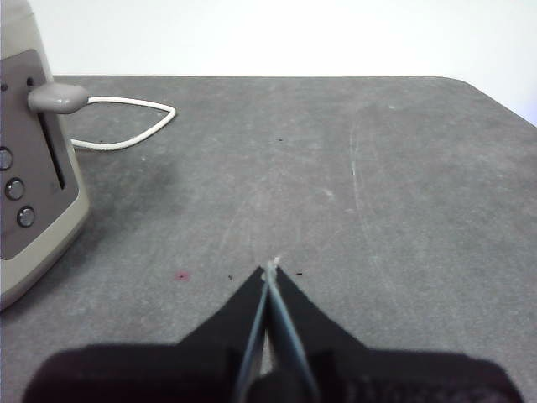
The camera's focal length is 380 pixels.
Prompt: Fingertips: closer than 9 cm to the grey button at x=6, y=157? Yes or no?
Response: no

